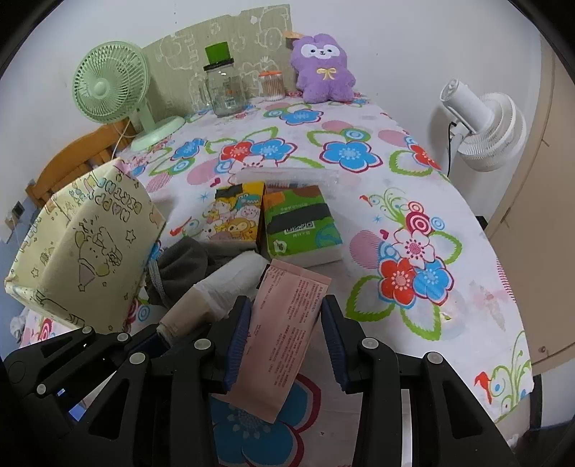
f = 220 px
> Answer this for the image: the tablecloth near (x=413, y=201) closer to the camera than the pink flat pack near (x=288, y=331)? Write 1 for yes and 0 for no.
0
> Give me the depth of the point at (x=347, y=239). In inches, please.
7 in
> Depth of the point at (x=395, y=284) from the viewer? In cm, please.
15 cm
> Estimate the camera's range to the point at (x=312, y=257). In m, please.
0.16 m
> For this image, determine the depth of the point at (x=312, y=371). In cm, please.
12 cm
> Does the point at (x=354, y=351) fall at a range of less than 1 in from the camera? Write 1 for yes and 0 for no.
0
